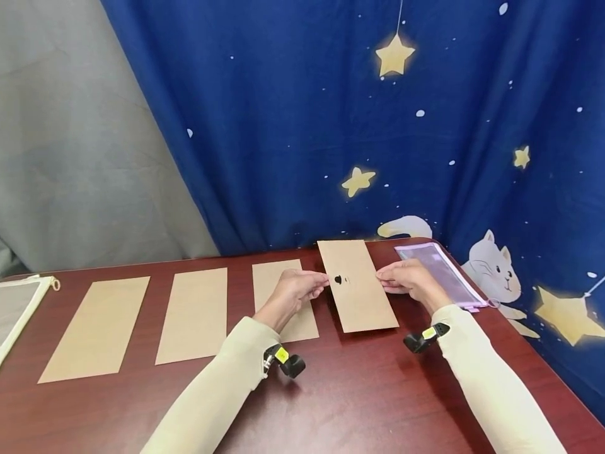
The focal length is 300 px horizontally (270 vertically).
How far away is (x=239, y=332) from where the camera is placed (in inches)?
16.09

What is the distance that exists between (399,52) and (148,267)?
0.672 m

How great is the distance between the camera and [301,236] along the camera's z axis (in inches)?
27.20

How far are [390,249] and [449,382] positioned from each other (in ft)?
1.182

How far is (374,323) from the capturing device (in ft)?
1.701

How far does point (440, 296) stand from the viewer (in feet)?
1.503

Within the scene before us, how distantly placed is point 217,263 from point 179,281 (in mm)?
89

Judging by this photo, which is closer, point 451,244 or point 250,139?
point 250,139

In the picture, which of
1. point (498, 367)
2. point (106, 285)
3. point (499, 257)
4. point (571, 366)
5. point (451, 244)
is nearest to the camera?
point (498, 367)

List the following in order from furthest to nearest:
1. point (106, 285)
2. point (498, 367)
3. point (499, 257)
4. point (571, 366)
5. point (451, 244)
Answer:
1. point (451, 244)
2. point (106, 285)
3. point (499, 257)
4. point (571, 366)
5. point (498, 367)

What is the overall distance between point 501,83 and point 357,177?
30.7cm

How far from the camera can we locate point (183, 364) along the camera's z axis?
486 mm

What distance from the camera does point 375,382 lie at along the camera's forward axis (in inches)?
18.38

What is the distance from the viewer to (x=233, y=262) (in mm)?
682

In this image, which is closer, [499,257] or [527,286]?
[527,286]

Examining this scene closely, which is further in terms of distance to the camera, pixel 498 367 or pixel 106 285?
pixel 106 285

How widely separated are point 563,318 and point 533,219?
0.177 metres

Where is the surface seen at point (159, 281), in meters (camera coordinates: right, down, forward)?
(-0.295, 0.126, 0.632)

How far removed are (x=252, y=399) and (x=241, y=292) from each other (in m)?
0.220

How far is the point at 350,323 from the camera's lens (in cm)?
50.7

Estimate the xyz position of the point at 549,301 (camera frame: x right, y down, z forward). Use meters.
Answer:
(0.399, 0.134, 0.463)

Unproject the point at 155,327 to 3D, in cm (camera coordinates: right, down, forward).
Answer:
(-25.8, 19.7, 53.9)

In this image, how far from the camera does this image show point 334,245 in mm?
625
